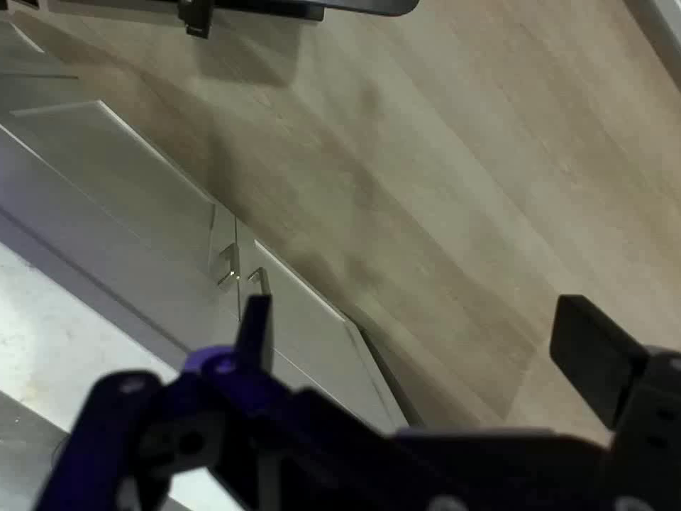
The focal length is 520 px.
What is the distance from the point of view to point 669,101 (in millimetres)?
1492

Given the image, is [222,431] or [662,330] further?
[662,330]

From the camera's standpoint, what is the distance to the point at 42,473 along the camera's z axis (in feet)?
2.239

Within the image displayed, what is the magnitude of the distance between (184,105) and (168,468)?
1.234 m

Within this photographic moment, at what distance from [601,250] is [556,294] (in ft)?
0.605

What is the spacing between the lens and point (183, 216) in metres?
0.893

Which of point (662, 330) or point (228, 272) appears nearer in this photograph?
point (228, 272)

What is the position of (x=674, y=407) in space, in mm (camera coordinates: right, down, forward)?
(60, 27, 97)

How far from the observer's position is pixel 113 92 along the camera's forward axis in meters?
1.180

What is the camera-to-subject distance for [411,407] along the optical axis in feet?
5.405

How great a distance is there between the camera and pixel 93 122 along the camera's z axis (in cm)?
93.4

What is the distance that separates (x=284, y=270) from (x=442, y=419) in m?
0.772

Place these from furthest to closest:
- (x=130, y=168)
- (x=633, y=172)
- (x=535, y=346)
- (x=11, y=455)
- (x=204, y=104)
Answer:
(x=535, y=346) → (x=633, y=172) → (x=204, y=104) → (x=130, y=168) → (x=11, y=455)

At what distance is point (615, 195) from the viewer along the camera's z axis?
5.107 ft

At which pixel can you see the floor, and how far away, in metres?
[423,177], 1.416 metres

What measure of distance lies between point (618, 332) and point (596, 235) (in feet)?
5.278

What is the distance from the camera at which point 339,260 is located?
144.3cm

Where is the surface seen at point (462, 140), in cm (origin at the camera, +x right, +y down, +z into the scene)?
(32.3, -30.7, 140.6)
